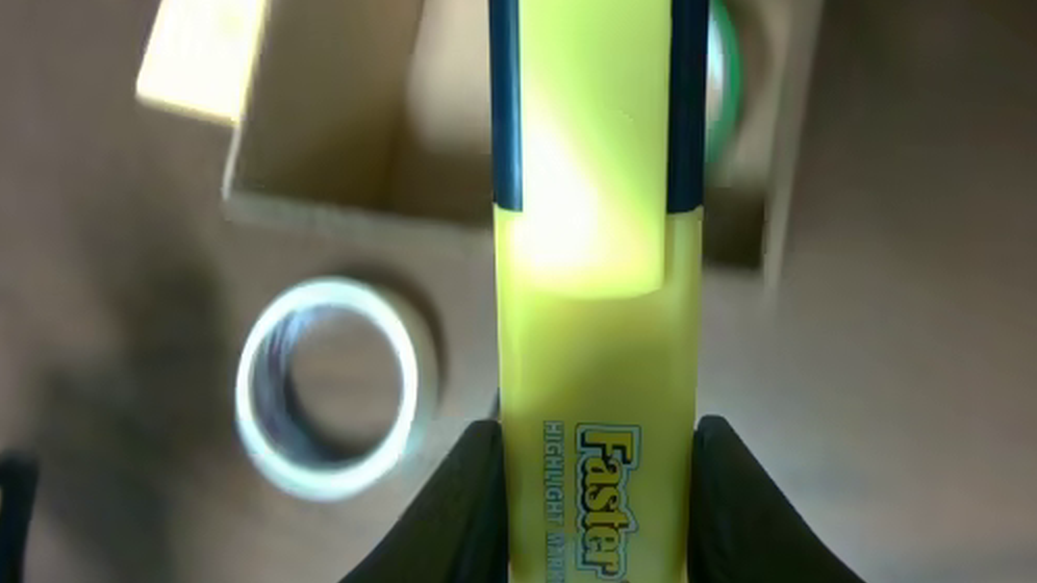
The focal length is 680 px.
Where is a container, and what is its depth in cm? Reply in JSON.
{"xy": [327, 84], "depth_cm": 27.8}
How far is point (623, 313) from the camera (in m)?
0.078
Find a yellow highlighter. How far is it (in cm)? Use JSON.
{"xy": [596, 167], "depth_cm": 7.4}
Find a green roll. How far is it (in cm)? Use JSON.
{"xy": [725, 53], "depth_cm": 28.0}
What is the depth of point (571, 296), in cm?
7.7
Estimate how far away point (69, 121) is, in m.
0.378
